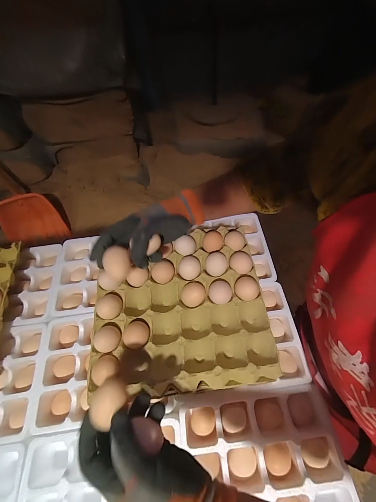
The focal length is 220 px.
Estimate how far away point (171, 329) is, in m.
0.38
